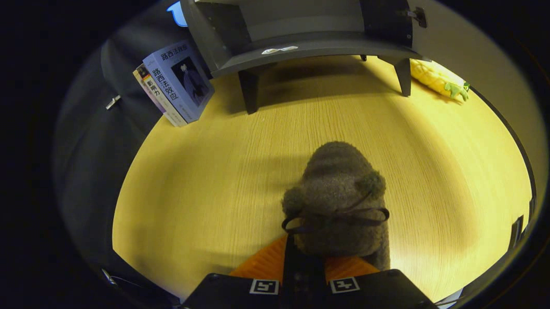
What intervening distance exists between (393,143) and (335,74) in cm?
26.2

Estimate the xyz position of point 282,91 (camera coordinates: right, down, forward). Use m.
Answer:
(0.012, -0.163, 0.359)

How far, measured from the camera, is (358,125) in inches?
9.84

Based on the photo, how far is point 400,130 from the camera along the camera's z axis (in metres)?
0.222

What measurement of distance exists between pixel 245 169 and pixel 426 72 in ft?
1.529

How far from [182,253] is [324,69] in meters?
0.553

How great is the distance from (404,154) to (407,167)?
0.025 metres

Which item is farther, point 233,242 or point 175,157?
point 175,157

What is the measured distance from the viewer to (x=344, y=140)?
0.785 ft

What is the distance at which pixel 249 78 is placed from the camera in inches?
11.50

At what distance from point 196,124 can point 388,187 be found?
0.417m

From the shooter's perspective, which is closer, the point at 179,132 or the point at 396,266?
the point at 396,266

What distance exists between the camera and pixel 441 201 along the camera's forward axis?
0.137 metres

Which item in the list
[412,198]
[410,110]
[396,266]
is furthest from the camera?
[410,110]

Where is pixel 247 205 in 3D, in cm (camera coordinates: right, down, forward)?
(-3.9, 7.8, 21.9)

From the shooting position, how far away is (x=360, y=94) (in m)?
0.297

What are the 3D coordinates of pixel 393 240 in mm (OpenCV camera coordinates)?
(132, 113, 135)

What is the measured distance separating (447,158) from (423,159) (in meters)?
0.056

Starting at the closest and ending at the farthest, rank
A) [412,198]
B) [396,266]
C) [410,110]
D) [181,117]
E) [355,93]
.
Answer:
1. [396,266]
2. [412,198]
3. [410,110]
4. [355,93]
5. [181,117]

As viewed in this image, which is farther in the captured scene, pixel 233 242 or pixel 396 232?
pixel 233 242

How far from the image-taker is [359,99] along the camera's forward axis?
28.7cm

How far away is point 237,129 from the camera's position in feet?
1.048

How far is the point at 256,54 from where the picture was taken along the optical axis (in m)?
0.241
